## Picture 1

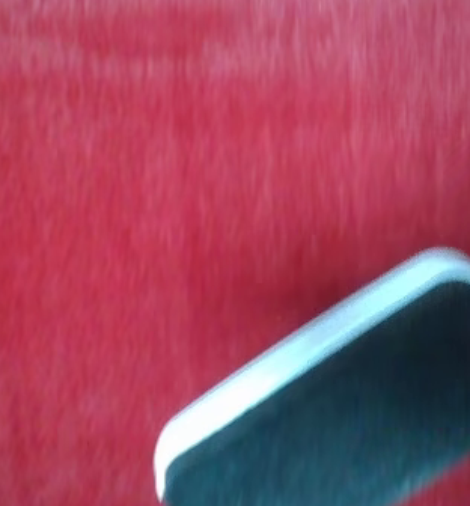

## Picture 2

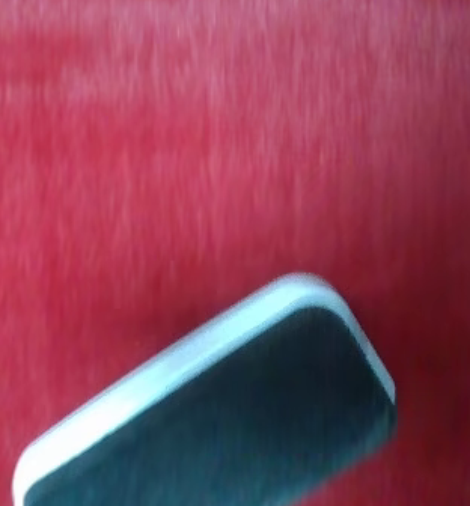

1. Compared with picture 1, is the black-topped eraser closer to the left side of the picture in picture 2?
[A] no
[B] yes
B
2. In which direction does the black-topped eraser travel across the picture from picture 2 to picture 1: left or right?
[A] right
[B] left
A
